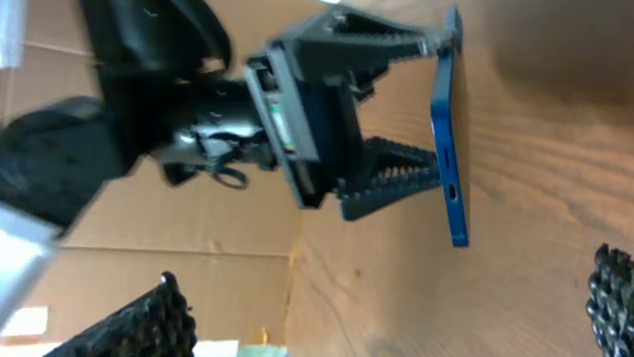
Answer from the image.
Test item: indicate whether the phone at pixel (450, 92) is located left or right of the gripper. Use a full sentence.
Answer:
To line up with the phone at pixel (450, 92), the gripper must shift right.
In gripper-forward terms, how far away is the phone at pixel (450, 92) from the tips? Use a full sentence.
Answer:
In the gripper's forward direction, the gap from the tips to the phone at pixel (450, 92) measures 9.1 cm.
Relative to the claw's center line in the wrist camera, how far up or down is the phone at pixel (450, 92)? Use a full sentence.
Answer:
On the wrist cam picture, the phone at pixel (450, 92) is away from where the fingers aim, vertically, by 2.5 cm up.
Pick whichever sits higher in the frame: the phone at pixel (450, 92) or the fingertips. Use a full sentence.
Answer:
In the frame, the phone at pixel (450, 92) appears higher than the fingertips.
